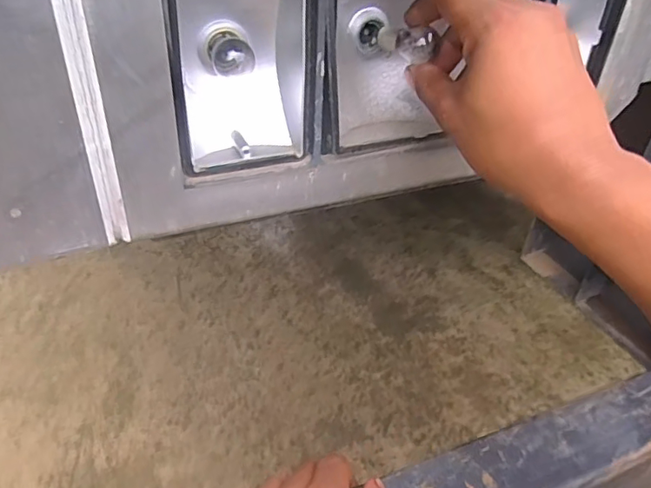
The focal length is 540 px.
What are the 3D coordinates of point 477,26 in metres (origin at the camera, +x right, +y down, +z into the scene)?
(0.077, -0.111, 0.274)

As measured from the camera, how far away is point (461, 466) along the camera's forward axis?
378 millimetres

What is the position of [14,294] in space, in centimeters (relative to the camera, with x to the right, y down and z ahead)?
(-67.4, 11.0, 116.4)

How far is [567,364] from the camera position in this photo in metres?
1.099

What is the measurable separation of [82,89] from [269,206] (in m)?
0.127

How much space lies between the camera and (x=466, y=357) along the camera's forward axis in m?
1.118

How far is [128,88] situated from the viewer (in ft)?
0.878

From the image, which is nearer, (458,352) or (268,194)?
(268,194)

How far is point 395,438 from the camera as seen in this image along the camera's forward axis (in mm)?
960

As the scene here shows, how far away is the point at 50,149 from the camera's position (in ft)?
0.881

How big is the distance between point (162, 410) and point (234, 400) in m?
0.129

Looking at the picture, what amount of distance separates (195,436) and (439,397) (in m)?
0.459

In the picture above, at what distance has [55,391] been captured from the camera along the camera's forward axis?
3.239 feet

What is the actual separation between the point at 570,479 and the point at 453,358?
0.742 meters

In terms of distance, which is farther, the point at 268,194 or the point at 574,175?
the point at 268,194

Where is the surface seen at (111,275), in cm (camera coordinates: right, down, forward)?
(-49.1, 7.3, 123.4)

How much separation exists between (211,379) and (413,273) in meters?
0.541

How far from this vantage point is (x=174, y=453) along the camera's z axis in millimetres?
913

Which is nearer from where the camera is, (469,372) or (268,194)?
(268,194)

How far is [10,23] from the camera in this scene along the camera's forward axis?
0.232 m

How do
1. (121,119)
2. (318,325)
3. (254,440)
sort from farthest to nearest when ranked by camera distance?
(318,325) → (254,440) → (121,119)

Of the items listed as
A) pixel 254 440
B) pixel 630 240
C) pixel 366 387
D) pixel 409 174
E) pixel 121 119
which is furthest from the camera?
pixel 366 387

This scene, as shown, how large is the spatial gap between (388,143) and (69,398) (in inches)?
34.26
